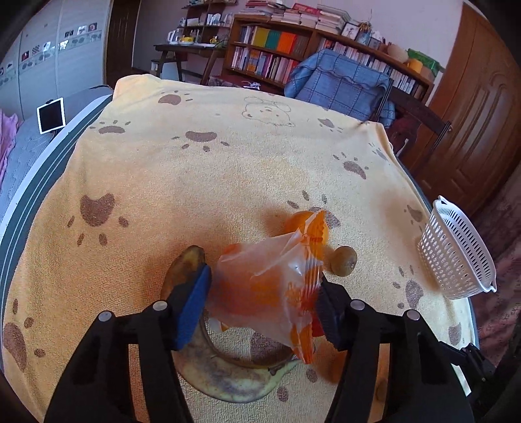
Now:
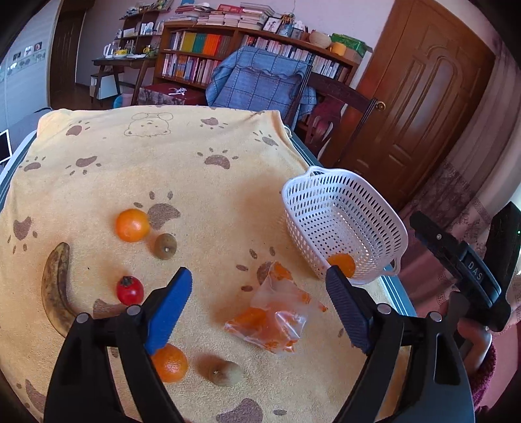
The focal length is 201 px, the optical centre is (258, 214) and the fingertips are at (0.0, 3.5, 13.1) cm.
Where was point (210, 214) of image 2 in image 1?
[365, 227]
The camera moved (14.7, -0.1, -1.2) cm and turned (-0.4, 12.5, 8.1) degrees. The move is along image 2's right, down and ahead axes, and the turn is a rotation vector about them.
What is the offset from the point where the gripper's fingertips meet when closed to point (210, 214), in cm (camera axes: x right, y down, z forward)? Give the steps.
Same point in image 1: (365, 227)
Lens distortion: too large to triangulate
Depth by eye ≈ 26.4 cm
Right of the camera ≈ -6.5 cm
Down from the camera ≈ 0.0 cm
From the fingertips = (right, down, depth) - fingertips = (-6.5, 0.0, 26.4) - (0.0, 3.5, 13.1) = (-6.5, -3.5, 13.3) cm
Is that point where the fingertips would close? no
